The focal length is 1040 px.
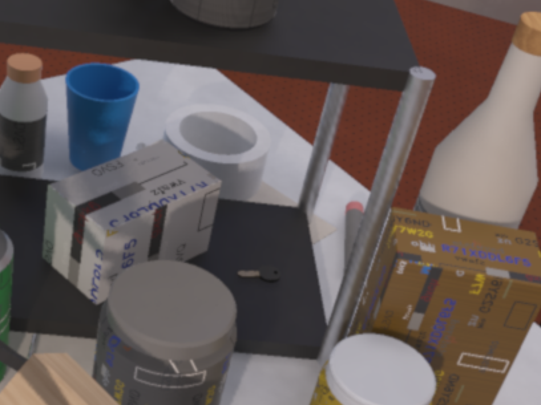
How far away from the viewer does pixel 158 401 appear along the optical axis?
2.097 feet

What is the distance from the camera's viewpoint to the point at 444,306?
2.349ft

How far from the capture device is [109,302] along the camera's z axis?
0.637 metres

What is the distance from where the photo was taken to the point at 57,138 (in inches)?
40.62

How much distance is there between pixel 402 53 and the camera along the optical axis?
71.3 cm

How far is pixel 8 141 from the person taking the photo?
0.931 metres

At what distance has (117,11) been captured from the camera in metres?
0.686

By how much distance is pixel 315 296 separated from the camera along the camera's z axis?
34.89 inches

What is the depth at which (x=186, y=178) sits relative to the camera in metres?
0.856
